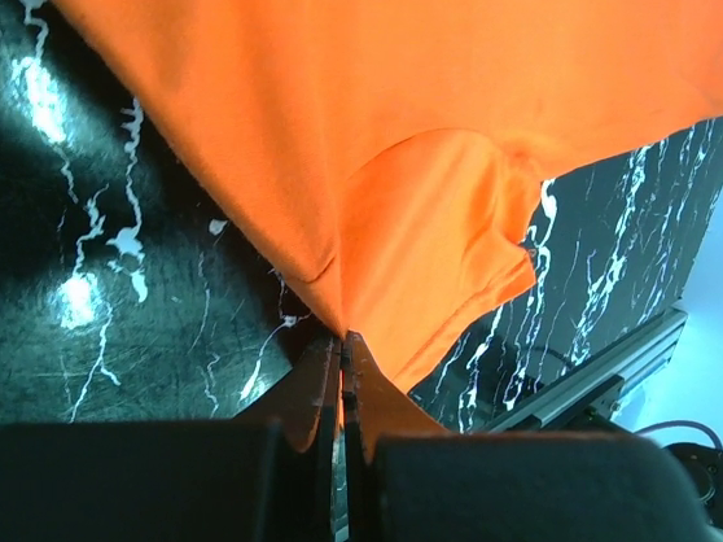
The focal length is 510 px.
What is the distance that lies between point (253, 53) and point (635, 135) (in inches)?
12.45

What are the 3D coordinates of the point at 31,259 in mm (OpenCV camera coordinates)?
(-95, -3, 142)

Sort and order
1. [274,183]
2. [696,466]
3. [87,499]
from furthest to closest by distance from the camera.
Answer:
[696,466] > [274,183] > [87,499]

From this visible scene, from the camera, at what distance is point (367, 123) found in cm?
20.4

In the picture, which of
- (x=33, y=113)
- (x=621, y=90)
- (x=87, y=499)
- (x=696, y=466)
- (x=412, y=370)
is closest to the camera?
(x=87, y=499)

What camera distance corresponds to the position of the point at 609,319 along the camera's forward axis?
49.6 centimetres

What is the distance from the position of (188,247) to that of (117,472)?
151 millimetres

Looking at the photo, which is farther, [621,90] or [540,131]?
[621,90]

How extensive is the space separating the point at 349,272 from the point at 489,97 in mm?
114

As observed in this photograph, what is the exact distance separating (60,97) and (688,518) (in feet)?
0.514

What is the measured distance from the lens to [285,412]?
84 mm

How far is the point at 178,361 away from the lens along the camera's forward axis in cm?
18.7

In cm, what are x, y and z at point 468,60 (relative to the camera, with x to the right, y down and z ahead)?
(4.8, -9.5, 22.9)

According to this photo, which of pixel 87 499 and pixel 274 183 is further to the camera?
pixel 274 183

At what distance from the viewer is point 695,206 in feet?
1.788

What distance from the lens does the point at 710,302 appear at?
68.1cm

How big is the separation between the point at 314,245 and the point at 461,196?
0.312 ft

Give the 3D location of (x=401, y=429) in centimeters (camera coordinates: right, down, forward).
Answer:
(0.6, 2.4, 7.7)

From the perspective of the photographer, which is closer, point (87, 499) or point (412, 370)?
point (87, 499)

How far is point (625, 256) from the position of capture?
0.458 m

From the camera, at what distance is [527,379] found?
0.416 meters

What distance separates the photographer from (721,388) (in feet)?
2.295

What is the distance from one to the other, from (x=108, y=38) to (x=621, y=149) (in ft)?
1.132
